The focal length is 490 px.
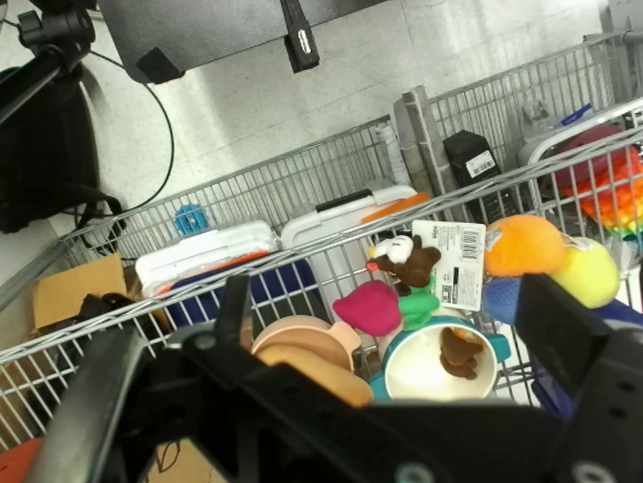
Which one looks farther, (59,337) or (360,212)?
(360,212)

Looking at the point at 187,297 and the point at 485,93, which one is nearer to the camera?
the point at 187,297

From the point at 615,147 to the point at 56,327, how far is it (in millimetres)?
996

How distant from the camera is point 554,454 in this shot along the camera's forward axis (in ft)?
0.25

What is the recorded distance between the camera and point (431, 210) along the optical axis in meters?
0.56

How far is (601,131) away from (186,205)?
3.086 feet

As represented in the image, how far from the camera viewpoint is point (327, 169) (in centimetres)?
123.1

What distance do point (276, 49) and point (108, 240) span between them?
25.57 inches

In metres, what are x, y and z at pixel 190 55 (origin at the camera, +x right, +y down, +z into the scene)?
(-0.118, -0.167, 0.435)

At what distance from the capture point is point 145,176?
1240 millimetres

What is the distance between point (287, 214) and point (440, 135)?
41.9 centimetres

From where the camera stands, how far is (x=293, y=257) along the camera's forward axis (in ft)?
1.90

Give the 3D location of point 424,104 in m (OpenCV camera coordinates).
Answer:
(0.216, -0.288, 1.042)

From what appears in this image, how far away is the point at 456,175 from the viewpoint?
106.8cm

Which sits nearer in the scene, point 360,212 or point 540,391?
point 540,391

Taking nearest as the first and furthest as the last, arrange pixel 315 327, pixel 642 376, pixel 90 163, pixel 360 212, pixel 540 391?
pixel 642 376, pixel 315 327, pixel 540 391, pixel 360 212, pixel 90 163

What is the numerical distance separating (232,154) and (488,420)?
1.20 m

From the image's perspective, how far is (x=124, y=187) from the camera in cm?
124.6

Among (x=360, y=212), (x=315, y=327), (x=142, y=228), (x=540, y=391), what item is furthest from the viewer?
(x=142, y=228)

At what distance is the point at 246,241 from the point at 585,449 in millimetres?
922

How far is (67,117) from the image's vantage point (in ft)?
3.36

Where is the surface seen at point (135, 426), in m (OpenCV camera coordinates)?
(-0.042, 0.041, 0.108)

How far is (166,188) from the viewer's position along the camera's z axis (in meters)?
1.25
